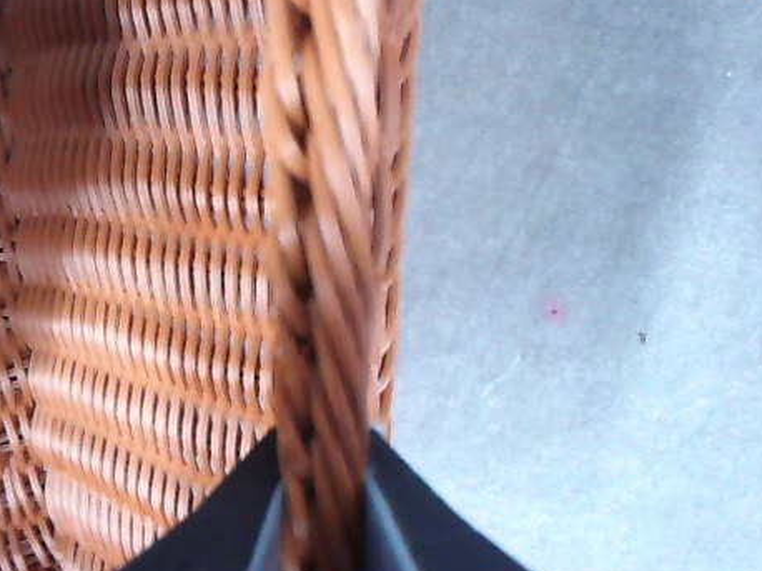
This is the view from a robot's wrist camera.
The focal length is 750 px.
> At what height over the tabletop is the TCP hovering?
approx. 7.9 in
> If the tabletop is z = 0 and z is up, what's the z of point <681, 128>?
approx. 0.0 in
